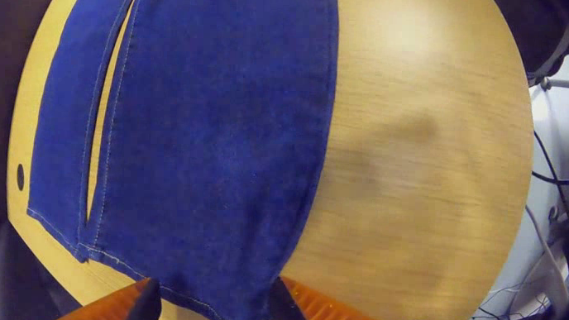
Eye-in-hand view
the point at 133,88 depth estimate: 16 centimetres
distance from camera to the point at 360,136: 12 centimetres
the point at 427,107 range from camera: 11 centimetres
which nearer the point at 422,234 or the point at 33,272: the point at 422,234
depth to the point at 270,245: 13 centimetres
